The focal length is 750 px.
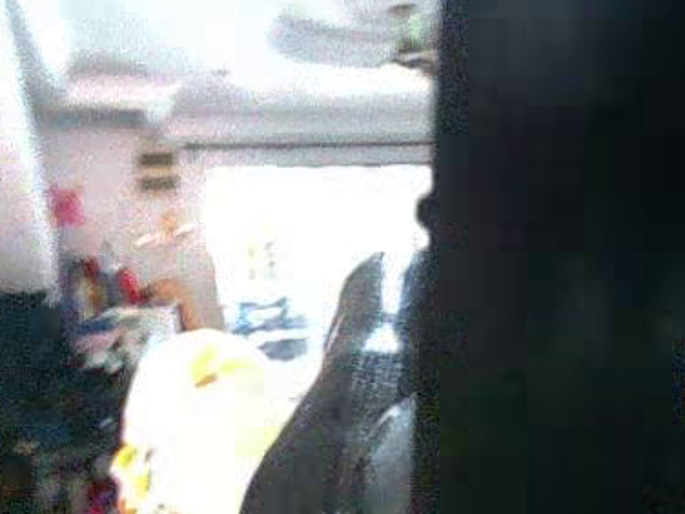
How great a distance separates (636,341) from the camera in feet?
0.181

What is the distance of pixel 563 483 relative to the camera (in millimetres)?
57

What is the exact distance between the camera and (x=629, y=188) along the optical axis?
53mm

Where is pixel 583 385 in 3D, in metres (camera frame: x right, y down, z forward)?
(0.019, 0.010, 0.056)

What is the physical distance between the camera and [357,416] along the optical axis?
6.8 cm

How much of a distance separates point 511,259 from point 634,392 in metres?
0.015

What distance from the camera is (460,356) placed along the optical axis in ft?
0.195

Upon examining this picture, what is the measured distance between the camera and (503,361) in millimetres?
58

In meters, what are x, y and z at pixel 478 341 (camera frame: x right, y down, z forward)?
(0.011, 0.007, 0.059)

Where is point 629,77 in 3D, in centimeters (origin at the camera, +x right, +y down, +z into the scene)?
(2.1, -1.3, 5.2)

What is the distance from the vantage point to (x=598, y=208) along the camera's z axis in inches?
2.12

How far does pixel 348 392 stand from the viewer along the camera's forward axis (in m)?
0.069

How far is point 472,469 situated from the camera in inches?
2.34

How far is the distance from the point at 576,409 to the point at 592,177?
0.060 ft
